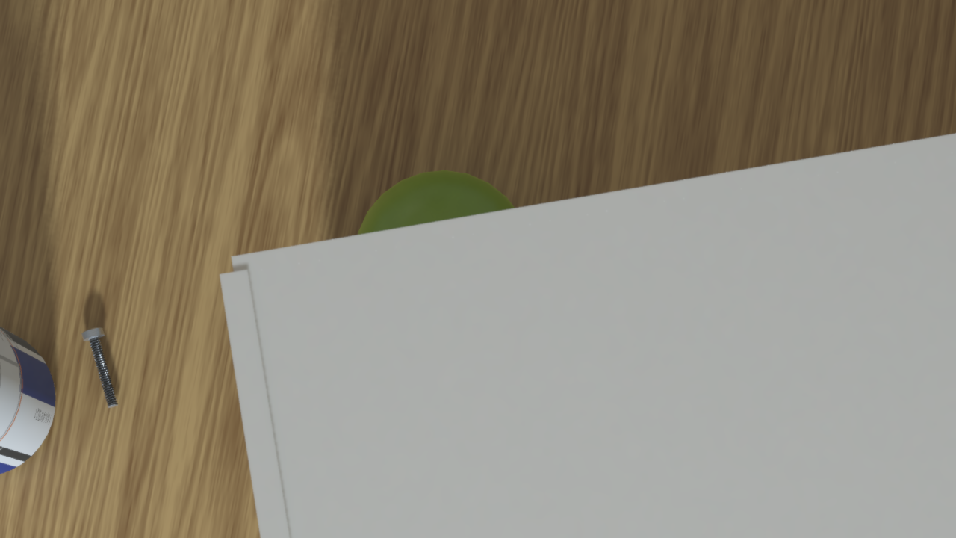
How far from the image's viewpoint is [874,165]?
1.488 feet

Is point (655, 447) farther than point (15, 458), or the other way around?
point (15, 458)

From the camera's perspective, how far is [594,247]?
0.451m

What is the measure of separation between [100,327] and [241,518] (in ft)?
0.276

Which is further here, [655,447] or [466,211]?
[466,211]

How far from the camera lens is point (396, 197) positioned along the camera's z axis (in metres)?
0.711

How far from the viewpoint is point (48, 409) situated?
2.396ft

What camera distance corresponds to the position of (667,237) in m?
0.451

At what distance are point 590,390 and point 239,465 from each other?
0.320 meters

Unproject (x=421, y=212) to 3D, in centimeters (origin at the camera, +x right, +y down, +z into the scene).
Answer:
(-1.9, -1.9, 70.3)

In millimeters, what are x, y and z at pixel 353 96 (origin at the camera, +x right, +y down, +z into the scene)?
(-45, -63, 764)

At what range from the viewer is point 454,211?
2.304 feet

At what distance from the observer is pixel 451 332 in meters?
0.448

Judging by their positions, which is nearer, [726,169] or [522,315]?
[522,315]

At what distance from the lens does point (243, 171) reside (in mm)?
760

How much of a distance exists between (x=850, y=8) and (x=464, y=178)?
0.540 feet

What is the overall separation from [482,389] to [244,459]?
0.312m
